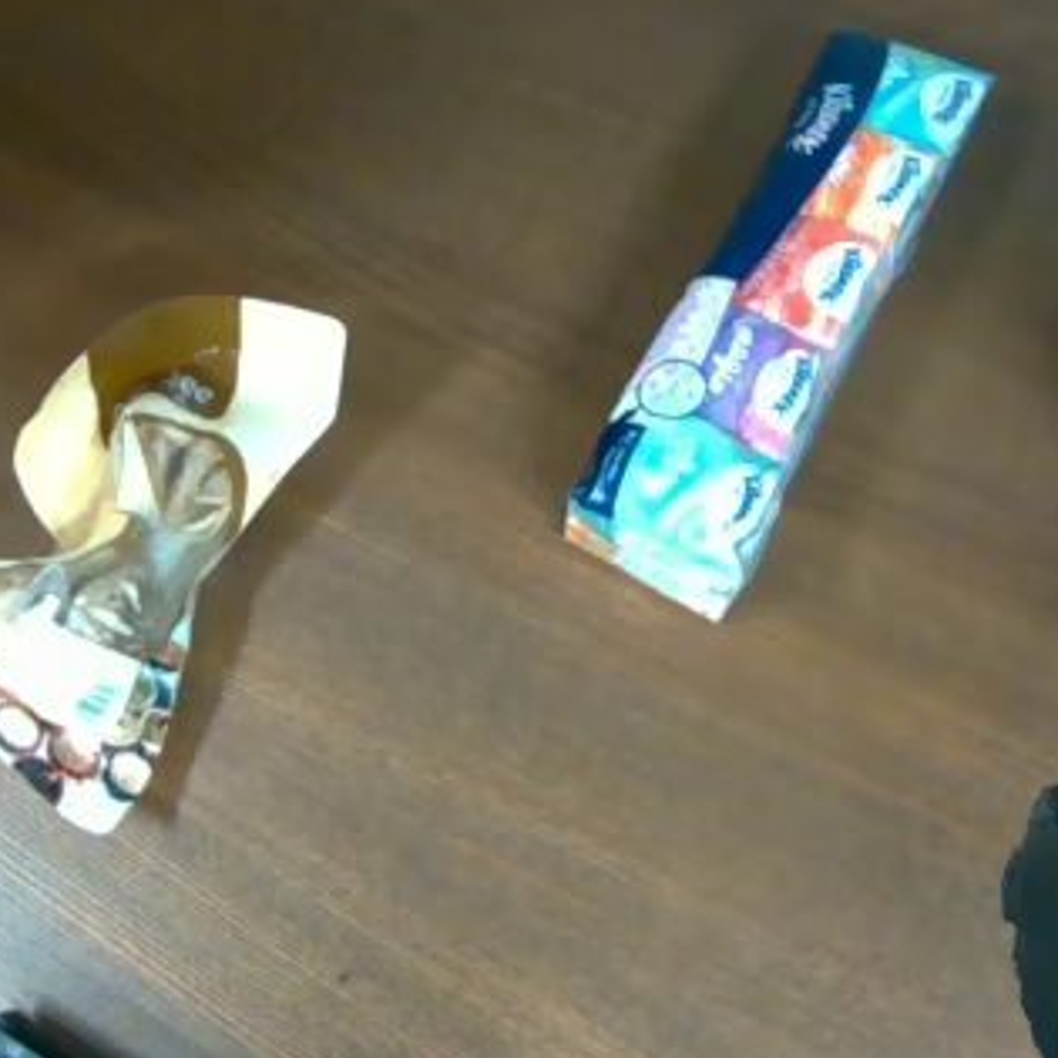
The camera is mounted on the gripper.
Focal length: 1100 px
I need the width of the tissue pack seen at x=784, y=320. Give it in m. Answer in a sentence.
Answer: The breadth of the tissue pack seen at x=784, y=320 is about 0.065 metres.
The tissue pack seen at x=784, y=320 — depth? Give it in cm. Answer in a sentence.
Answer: The tissue pack seen at x=784, y=320 sits 42.8 centimetres from the camera.
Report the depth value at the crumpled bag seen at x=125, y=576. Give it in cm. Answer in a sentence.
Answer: The distance between the lens and the crumpled bag seen at x=125, y=576 is 42.3 centimetres.
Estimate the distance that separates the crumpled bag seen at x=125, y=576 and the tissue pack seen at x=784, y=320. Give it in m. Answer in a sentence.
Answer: Taking depth into account, the crumpled bag seen at x=125, y=576 and the tissue pack seen at x=784, y=320 are 0.276 metres apart.
